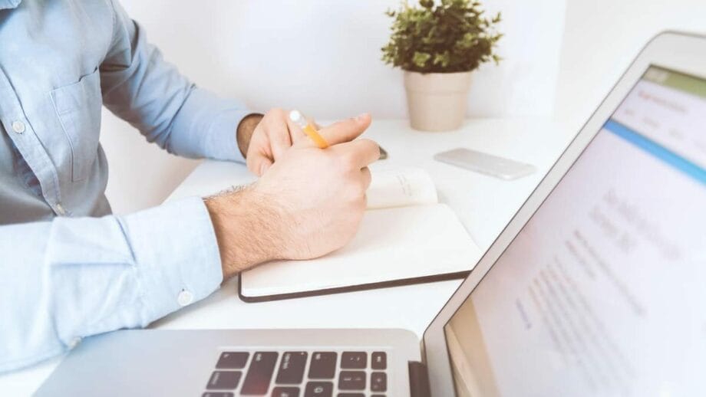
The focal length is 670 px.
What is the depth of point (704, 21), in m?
0.609
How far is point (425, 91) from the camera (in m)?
0.914
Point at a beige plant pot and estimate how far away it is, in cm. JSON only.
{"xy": [437, 100], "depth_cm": 91.6}
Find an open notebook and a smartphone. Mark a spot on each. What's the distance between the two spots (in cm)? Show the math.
Open notebook: at (379, 247), depth ≈ 57.1 cm
Smartphone: at (486, 163), depth ≈ 78.1 cm
Offset in the image plane ≈ 15.7 cm
Depth offset = 78.1 - 57.1 = 21.0 cm
Straight-line distance = √(offset in the image plane² + depth offset²) = √(15.7² + 21.0²) = 26.2 cm
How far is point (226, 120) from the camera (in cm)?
83.1
